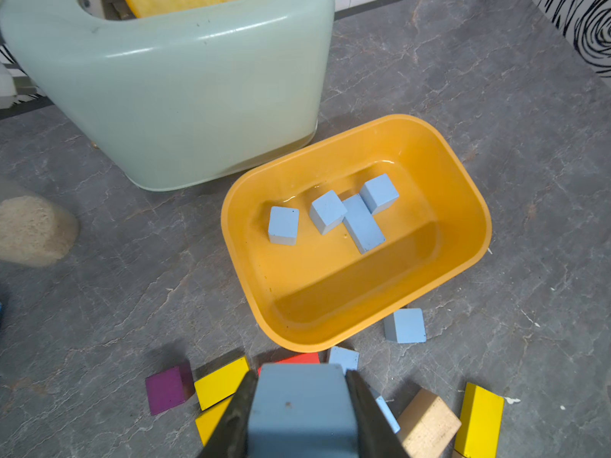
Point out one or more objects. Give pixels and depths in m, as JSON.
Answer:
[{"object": "yellow tray", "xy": [472, 221], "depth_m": 0.266}, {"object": "light-blue block", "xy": [303, 408], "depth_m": 0.073}]

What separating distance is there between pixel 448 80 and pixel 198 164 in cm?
37.6

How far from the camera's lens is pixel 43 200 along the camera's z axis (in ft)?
0.80

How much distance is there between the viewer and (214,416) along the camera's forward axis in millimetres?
230

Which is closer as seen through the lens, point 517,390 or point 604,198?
point 517,390

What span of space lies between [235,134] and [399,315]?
8.99 inches

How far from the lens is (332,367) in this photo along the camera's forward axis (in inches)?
3.55

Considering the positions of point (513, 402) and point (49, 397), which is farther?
point (513, 402)

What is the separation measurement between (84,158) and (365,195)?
33.4 centimetres

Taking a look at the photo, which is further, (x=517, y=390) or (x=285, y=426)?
(x=517, y=390)

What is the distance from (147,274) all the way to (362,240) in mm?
234

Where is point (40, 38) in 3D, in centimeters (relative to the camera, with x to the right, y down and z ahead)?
(-15.3, -10.3, 14.5)

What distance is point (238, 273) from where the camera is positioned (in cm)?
21.5

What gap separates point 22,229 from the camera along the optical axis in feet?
0.73

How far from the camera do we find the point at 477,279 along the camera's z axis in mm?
304

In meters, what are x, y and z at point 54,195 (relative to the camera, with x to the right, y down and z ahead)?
(-0.284, -0.035, 0.284)

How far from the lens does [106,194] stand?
29.1 cm

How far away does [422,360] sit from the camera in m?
0.27
